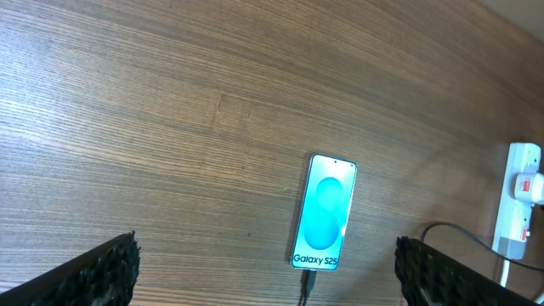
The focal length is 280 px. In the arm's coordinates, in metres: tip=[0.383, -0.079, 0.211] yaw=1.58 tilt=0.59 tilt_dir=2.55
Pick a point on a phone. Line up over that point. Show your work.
Phone: at (333, 171)
Spot straight below the gripper: (200, 187)
Gap right in the picture ≈ 0.168 m
Gap up in the picture ≈ 0.016 m
Picture right, in the arm's axes = (cos(yaw), sin(yaw)) = (cos(1.58), sin(1.58)) = (-0.009, 1.000)
Picture up, in the arm's axes = (-sin(yaw), cos(yaw)) = (-1.000, -0.009)
Move = gap right × picture right + gap up × picture up = 0.168 × (-0.009, 1.000) + 0.016 × (-1.000, -0.009) = (-0.018, 0.168) m
New position = tip + move = (0.383, -0.079) + (-0.018, 0.168) = (0.365, 0.089) m
Distance to move = √((-0.018)² + 0.168²) = 0.169 m
Lined up to begin with (within 0.02 m)? 0.169 ≥ 0.02, so no
